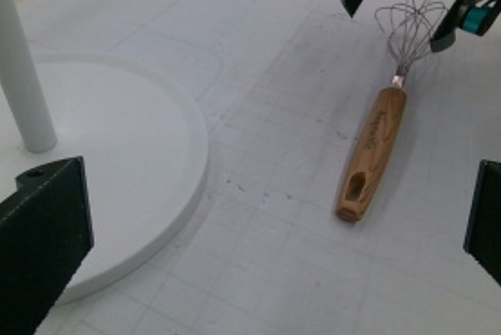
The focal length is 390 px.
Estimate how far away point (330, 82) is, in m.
0.339
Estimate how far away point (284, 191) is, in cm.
24.9
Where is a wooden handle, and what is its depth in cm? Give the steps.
Location: (373, 147)
Endpoints: (354, 147), (388, 160)
Size in the image = √((388 − 354)² + (160 − 147)²) = 36 px
True size ≈ 2.3 cm
Distance = focal length × true size / size in the image = 390 × 2.3 / 36 = 24.9 cm
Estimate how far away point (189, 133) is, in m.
0.265
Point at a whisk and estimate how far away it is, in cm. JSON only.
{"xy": [407, 20], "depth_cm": 43.6}
